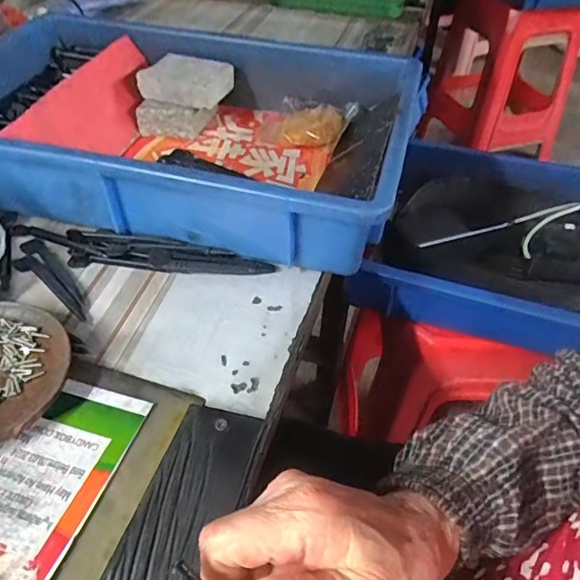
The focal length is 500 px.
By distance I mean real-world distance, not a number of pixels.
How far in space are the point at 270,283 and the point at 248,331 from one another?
55 millimetres

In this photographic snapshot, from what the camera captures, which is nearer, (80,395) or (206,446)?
(206,446)

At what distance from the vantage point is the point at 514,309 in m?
0.479

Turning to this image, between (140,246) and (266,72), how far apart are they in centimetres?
29.9

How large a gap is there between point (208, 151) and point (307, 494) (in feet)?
1.467

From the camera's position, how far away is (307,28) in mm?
991

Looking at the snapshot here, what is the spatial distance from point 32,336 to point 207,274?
13.5 centimetres

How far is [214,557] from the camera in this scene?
186mm

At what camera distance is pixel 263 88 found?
615 mm

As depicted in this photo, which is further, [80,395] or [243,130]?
[243,130]

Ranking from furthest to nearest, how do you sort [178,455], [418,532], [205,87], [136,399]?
[205,87] → [136,399] → [178,455] → [418,532]

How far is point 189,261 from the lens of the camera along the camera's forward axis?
0.408 m

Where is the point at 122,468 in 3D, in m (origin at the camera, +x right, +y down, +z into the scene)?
(-0.097, 0.104, 0.282)

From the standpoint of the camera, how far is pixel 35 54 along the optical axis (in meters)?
0.624

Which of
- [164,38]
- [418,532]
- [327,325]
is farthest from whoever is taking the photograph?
[327,325]

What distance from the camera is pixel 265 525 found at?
7.36 inches

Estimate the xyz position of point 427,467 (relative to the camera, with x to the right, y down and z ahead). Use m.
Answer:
(0.073, 0.095, 0.258)

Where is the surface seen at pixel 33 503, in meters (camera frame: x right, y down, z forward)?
(-0.141, 0.118, 0.266)

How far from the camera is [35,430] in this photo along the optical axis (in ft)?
0.987

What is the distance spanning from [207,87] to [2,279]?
11.72 inches

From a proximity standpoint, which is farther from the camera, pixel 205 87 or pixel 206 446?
pixel 205 87

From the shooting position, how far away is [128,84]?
575mm

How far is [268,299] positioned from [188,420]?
5.06 inches
